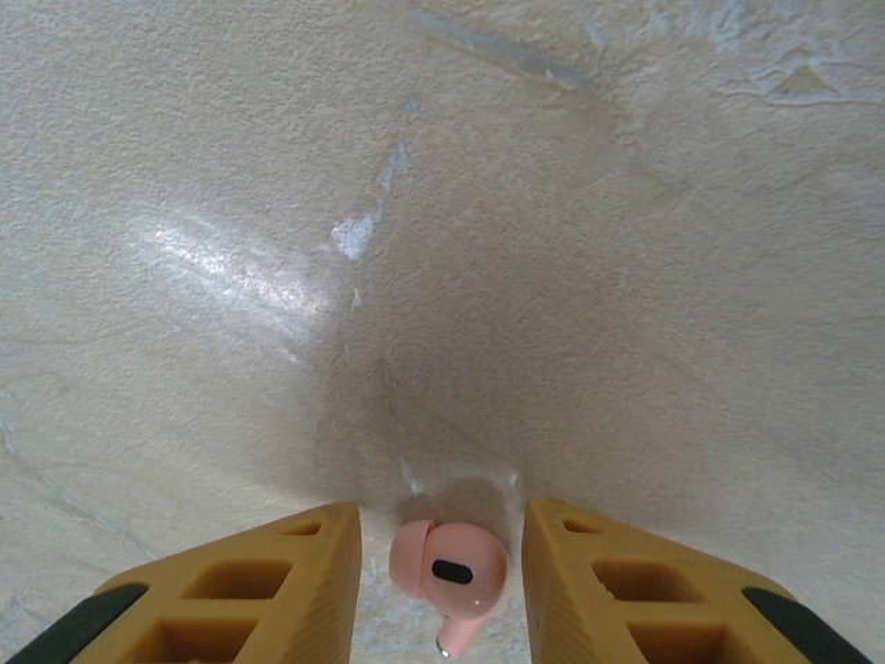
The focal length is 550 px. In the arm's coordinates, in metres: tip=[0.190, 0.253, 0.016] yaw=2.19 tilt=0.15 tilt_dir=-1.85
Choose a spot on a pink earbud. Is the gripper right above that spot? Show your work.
Pink earbud: at (450, 566)
Spot straight below the gripper: (446, 500)
Gap right in the image ≈ 0.002 m
Gap up in the image ≈ -0.008 m
Image right, in the arm's axes = (cos(yaw), sin(yaw)) = (cos(2.19), sin(2.19)) = (-0.580, 0.814)
Image up, in the arm's axes = (-sin(yaw), cos(yaw)) = (-0.814, -0.580)
Move = gap right * image right + gap up * image up = 0.002 * (-0.580, 0.814) + (-0.008) * (-0.814, -0.580) = (0.005, 0.006) m
Target = tip + move = (0.190, 0.253) + (0.005, 0.006) = (0.195, 0.259) m
Length of the move = sqrt(0.005^2 + 0.006^2) = 0.008 m
Lined up (within 0.02 m)? 0.008 < 0.02, so yes
